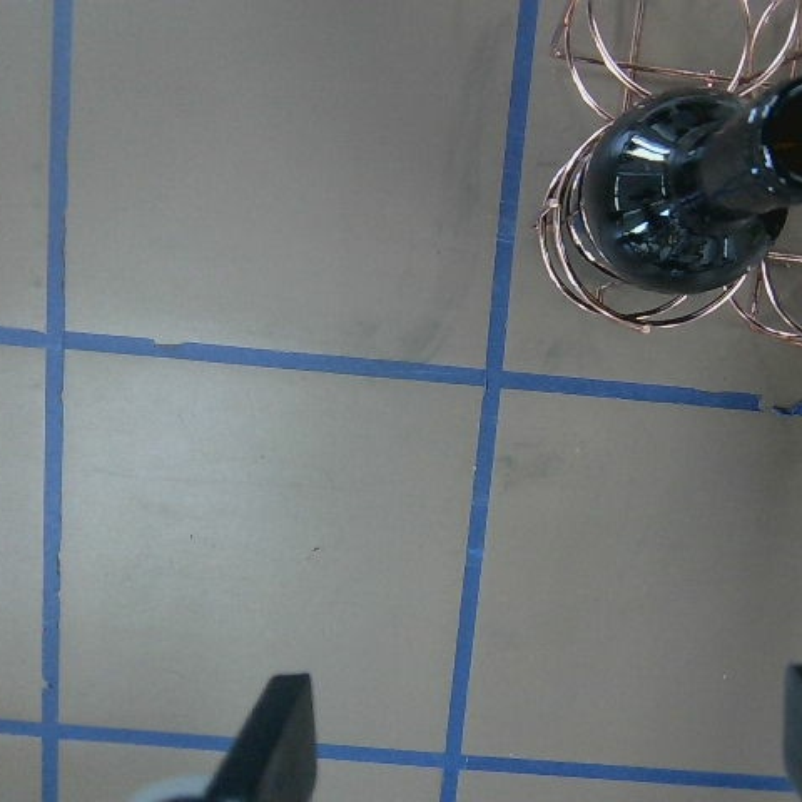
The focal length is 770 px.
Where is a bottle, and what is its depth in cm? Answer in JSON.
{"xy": [695, 174], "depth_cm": 22.6}
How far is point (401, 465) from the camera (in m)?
0.45
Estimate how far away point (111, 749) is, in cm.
47.0
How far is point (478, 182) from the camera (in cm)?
42.0
